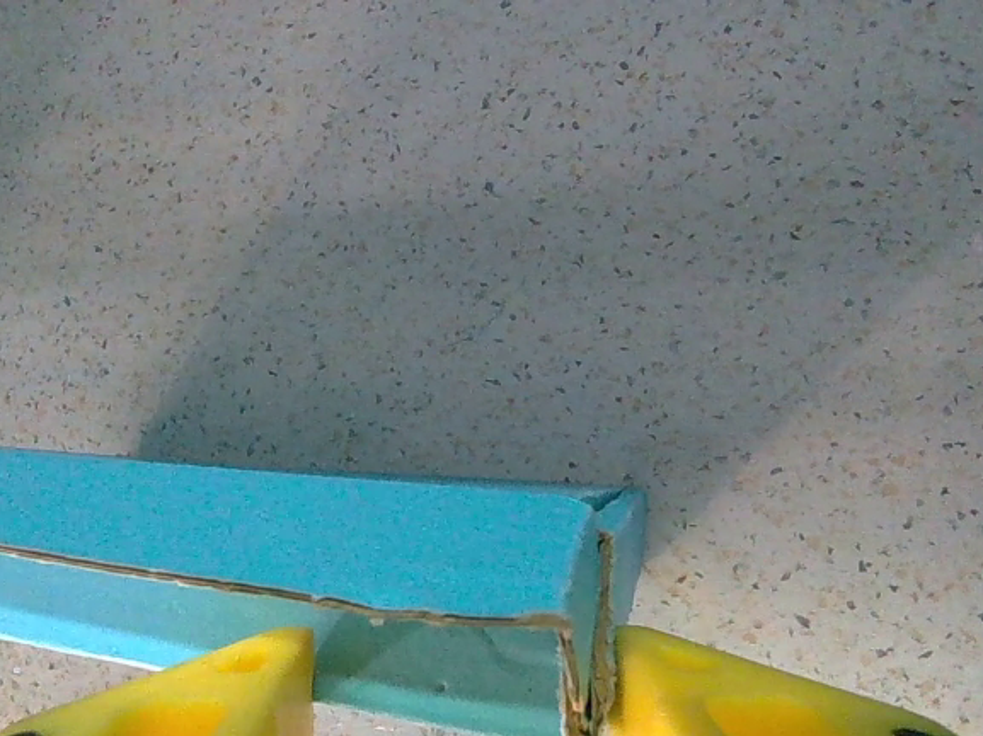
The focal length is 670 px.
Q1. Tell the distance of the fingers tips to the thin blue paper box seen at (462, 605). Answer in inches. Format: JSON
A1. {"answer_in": 0.9}

